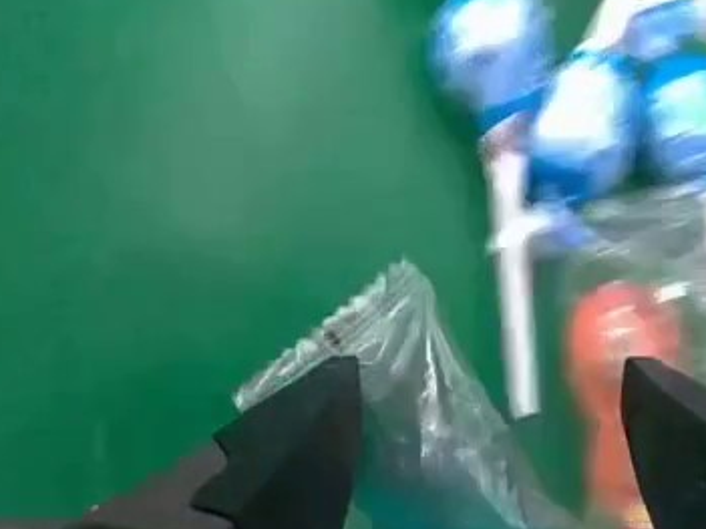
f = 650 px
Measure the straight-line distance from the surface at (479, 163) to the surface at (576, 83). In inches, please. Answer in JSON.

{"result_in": 0.9}

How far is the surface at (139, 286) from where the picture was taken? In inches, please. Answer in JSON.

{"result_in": 4.4}

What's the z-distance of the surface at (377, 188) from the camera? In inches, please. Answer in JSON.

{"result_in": 4.8}

